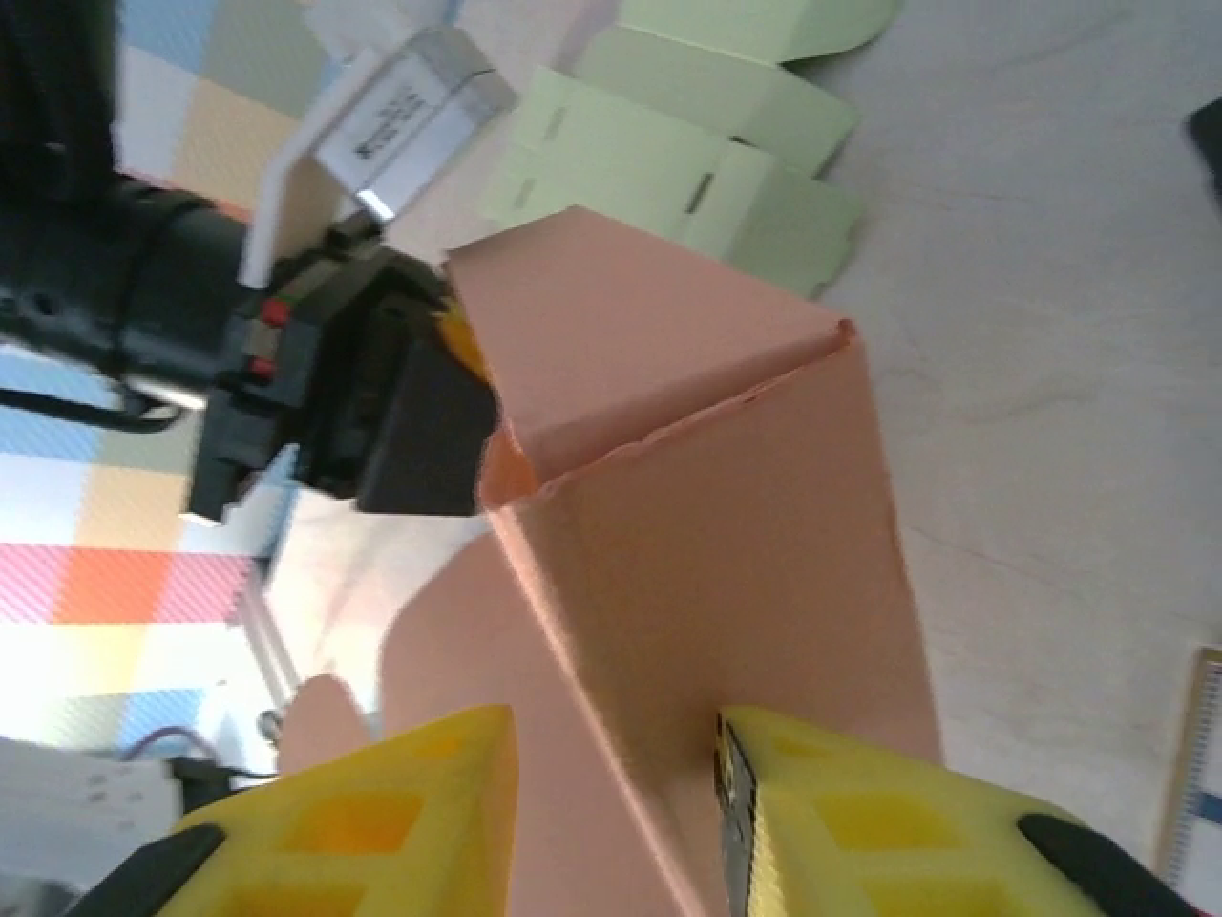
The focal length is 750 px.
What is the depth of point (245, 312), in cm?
17.5
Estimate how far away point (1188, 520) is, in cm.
22.3
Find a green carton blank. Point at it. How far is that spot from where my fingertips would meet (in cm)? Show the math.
Where the fingertips would meet: pixel (614, 744), depth ≈ 9.3 cm
Green carton blank: pixel (749, 100), depth ≈ 35.1 cm
Ahead = object depth − fingertip depth = 35.1 − 9.3 = 25.8 cm
Right of the fingertips ≈ 6.8 cm
Down from the fingertips ≈ -20.5 cm
Total distance = √(ahead² + right² + down²) = √(25.8² + 6.8² + (-20.5)²) = 33.6 cm
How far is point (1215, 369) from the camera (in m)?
0.22
